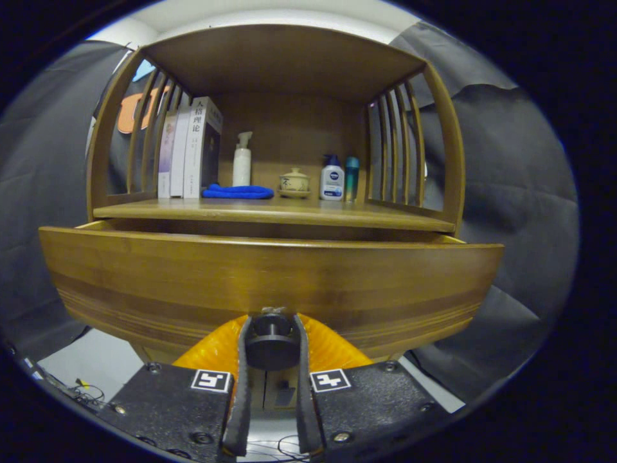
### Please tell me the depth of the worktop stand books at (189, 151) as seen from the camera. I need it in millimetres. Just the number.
342

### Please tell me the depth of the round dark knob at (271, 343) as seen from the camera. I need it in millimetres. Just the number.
99

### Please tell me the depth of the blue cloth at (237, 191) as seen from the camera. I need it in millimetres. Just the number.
391

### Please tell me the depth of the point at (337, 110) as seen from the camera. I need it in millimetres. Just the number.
513

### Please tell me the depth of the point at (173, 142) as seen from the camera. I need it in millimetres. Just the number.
329

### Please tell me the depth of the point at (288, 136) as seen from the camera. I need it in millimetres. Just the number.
512

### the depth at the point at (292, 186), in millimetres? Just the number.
472

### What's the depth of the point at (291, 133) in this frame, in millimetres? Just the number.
511

